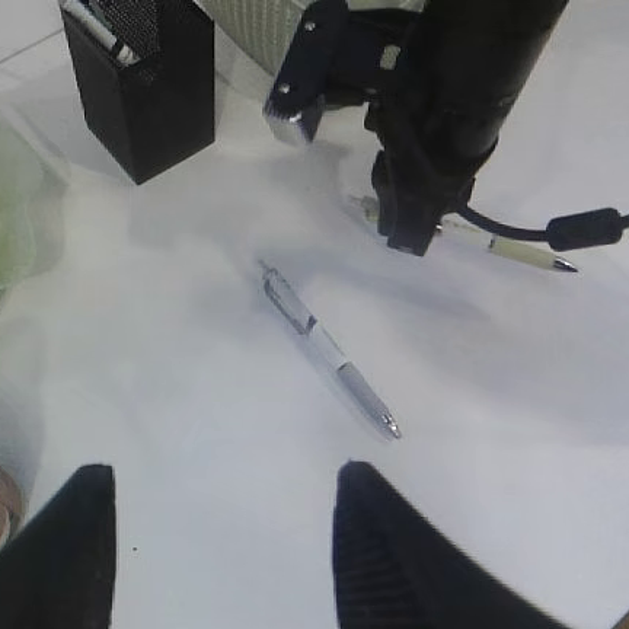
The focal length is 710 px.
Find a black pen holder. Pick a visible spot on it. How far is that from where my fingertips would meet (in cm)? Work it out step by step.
Where the fingertips would meet: at (225, 513), depth ≈ 12.0 cm
Black pen holder: at (147, 108), depth ≈ 47.4 cm
Ahead = object depth − fingertip depth = 47.4 − 12.0 = 35.4 cm
Right of the fingertips ≈ -4.5 cm
Down from the fingertips ≈ -17.4 cm
Total distance = √(ahead² + right² + down²) = √(35.4² + (-4.5)² + (-17.4)²) = 39.7 cm
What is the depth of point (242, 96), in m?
0.57
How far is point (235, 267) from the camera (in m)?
0.50
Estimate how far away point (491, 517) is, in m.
0.42
